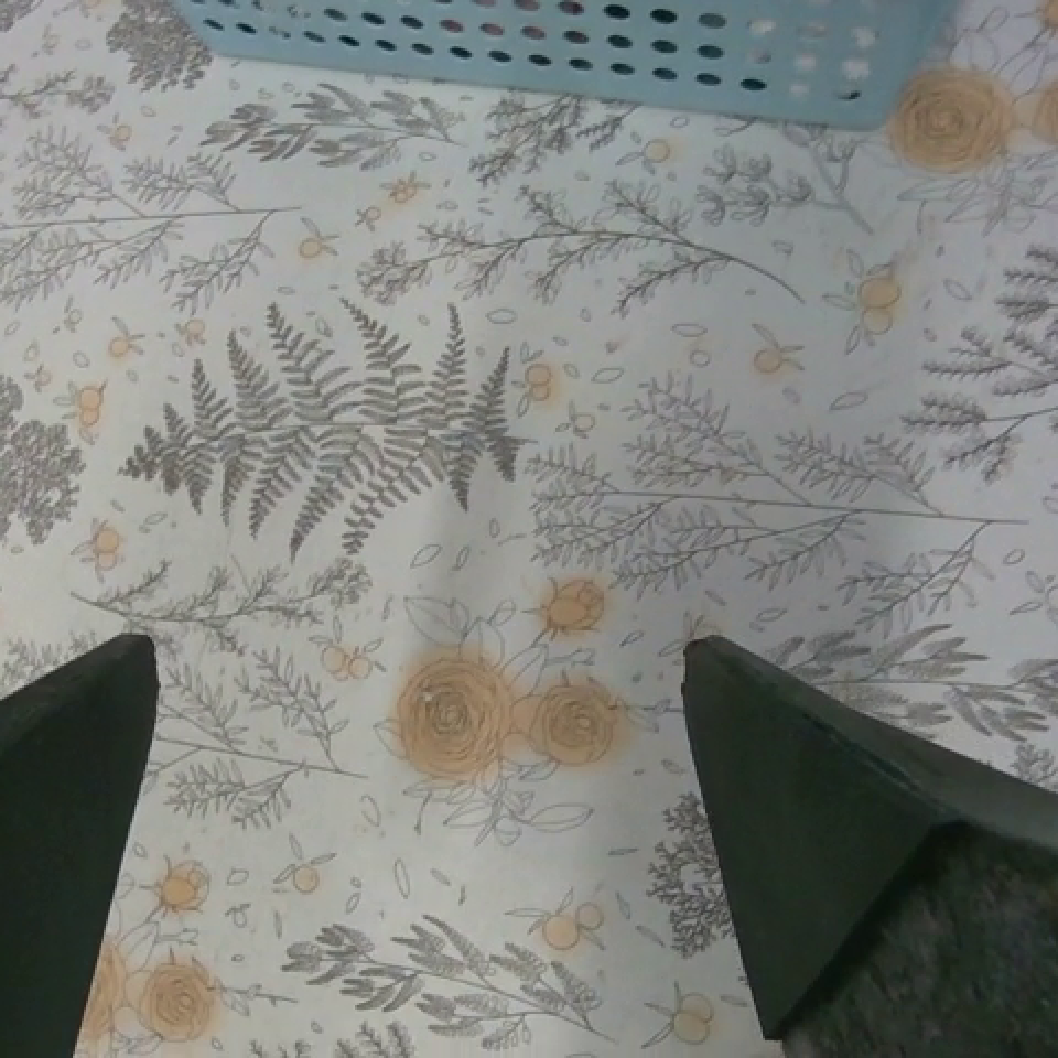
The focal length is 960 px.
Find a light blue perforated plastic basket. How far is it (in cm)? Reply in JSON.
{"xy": [794, 60], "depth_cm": 30.8}
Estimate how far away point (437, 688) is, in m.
0.34
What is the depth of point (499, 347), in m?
0.35
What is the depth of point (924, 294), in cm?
31.7
